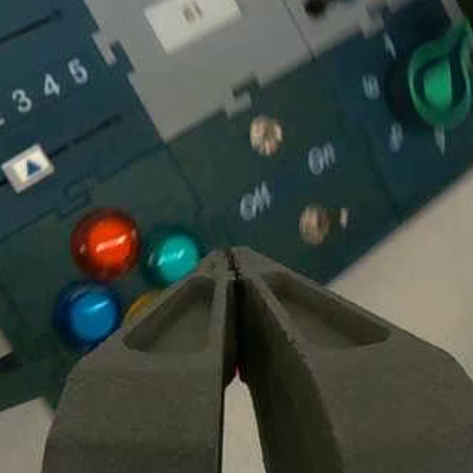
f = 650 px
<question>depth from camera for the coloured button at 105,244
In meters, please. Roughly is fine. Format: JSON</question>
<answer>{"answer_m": 0.29}</answer>
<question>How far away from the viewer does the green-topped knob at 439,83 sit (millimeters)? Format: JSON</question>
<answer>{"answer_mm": 362}</answer>
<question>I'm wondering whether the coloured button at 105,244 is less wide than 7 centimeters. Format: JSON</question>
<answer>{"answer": true}</answer>
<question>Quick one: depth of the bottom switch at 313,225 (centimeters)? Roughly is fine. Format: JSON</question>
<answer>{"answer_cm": 34}</answer>
